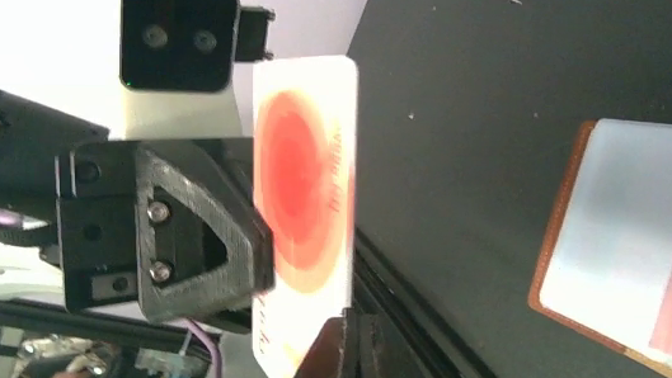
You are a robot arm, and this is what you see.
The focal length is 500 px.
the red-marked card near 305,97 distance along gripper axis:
1.1 inches
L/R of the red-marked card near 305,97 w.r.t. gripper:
left
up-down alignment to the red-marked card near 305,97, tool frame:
1.6 inches up
